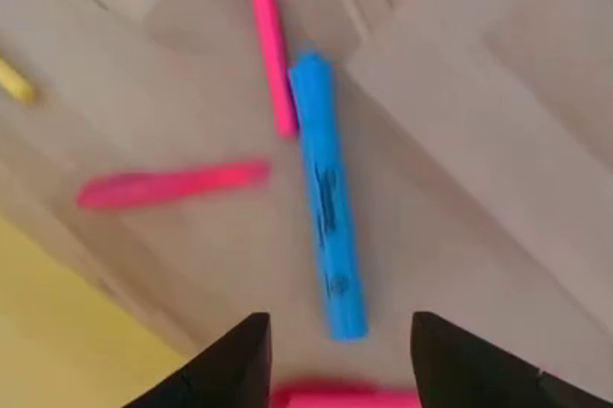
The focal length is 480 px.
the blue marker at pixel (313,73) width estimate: 0.016 metres
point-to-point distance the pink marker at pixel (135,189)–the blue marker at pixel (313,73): 0.094 metres
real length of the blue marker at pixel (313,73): 0.120 metres
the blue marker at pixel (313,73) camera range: 0.191 metres
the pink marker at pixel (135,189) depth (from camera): 0.216 metres
